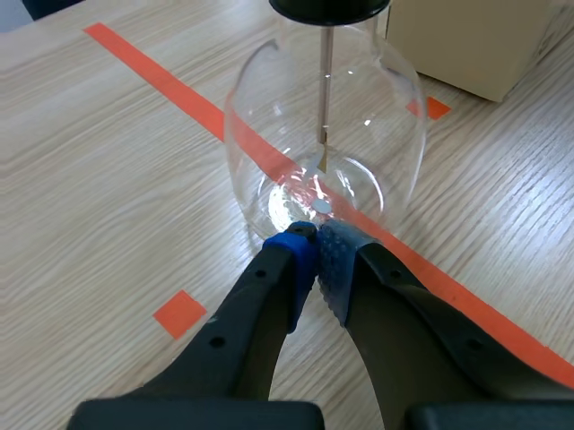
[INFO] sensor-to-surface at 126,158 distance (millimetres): 247
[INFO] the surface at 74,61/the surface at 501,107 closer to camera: surface at 501,107
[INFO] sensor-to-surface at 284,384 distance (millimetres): 158
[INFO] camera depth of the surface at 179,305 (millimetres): 183
